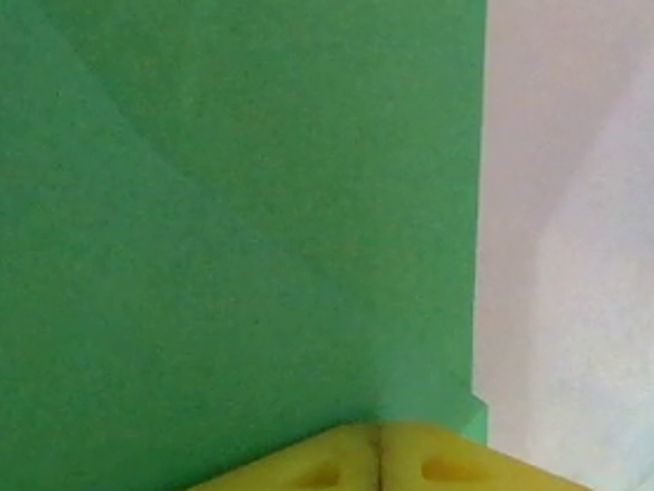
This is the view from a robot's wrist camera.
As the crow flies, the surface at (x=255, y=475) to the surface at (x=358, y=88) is 3.4 cm.
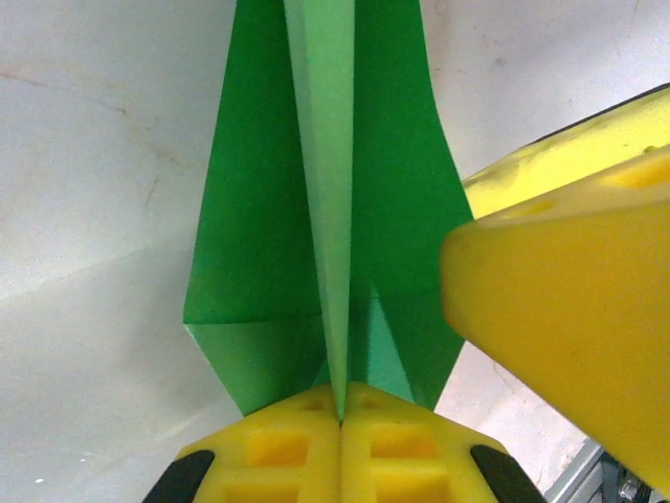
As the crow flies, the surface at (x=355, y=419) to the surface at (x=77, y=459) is 6.0 cm.
